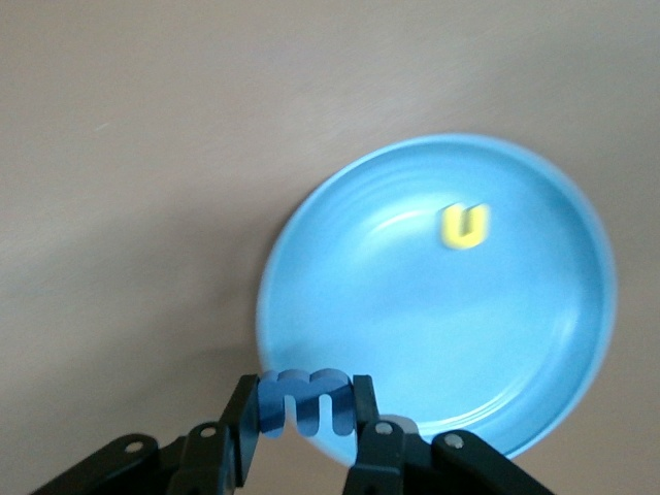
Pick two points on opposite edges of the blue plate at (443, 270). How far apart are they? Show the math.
True size ≈ 19.1 cm
Edge pixels: (295, 214), (604, 351)
Size in pixels = √((604 − 295)² + (351 − 214)²) = 338 px
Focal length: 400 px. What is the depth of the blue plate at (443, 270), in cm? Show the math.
Distance = focal length × true size ÷ size in pixels = 400 × 19.1 ÷ 338 = 22.6 cm
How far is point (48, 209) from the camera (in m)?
0.22
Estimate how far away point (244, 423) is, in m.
0.13
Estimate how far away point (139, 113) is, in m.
0.21
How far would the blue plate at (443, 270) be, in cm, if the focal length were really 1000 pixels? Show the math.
Distance = focal length × true size ÷ size in pixels = 1000 × 19.1 ÷ 338 = 56.5 cm
